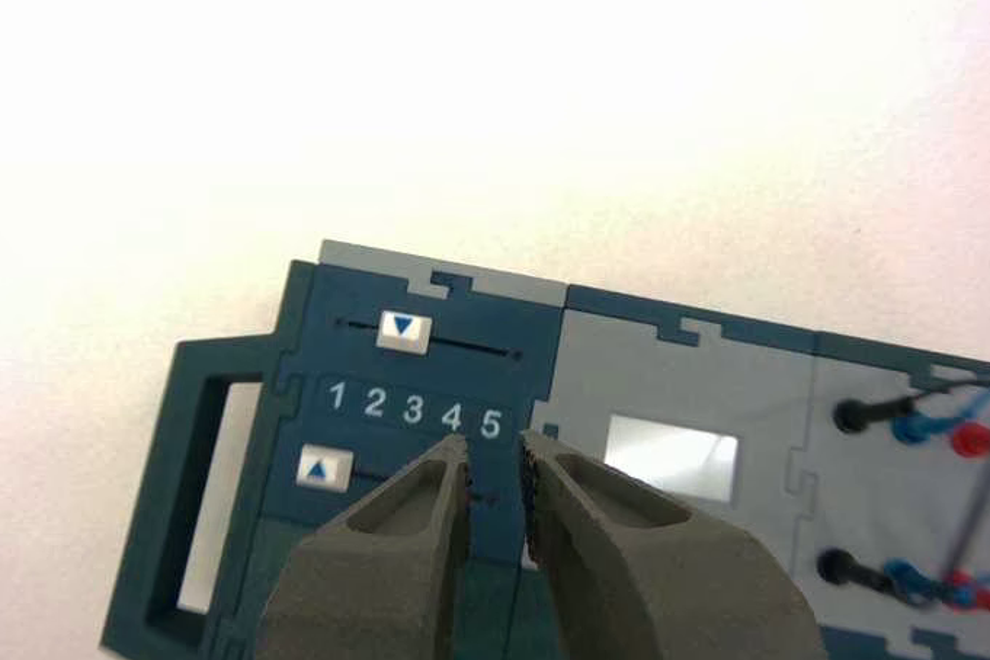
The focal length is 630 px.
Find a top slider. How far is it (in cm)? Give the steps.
Pixel: (401, 327)
Endpoints: (378, 327), (429, 337)
Size in pixels = sqrt((429 - 378)^2 + (337 - 327)^2) = 52 px
Physical size ≈ 2.0 cm
Distance from the camera = focal length * physical size / size in pixels = 630 * 2.0 / 52 = 24.2 cm
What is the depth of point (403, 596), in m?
0.073
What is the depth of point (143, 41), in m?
0.360
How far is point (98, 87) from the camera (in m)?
0.356
